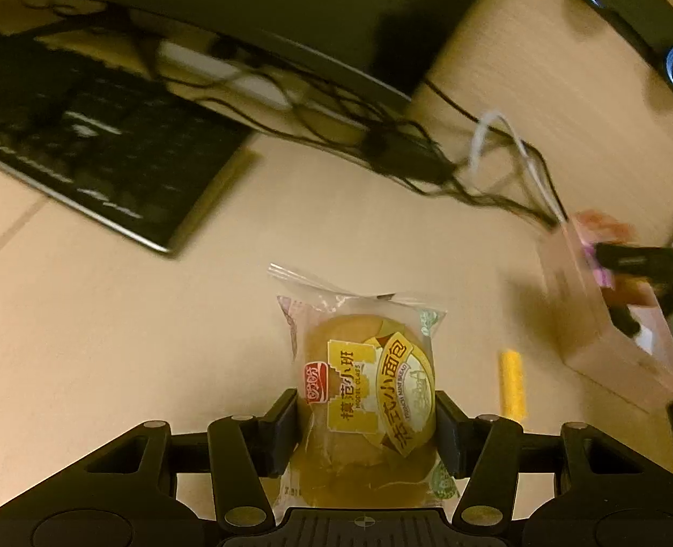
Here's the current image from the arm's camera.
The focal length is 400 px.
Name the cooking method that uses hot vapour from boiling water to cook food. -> Steaming
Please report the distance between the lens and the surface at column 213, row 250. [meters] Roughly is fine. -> 0.26 metres
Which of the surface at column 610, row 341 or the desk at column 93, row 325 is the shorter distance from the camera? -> The desk at column 93, row 325
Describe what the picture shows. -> A black gripper is around a packaged bread bun on a light wooden desk, with a keyboard, a monitor, tangled cables, a yellow stick and a pinkish box nearby.
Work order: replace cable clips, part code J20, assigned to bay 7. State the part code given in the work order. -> The part code is J20.
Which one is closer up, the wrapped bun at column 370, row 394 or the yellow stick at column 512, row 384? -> The wrapped bun
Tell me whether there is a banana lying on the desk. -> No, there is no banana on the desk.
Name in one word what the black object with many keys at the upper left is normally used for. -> Typing
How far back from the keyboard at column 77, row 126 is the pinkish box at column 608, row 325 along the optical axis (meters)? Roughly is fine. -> 0.08 metres
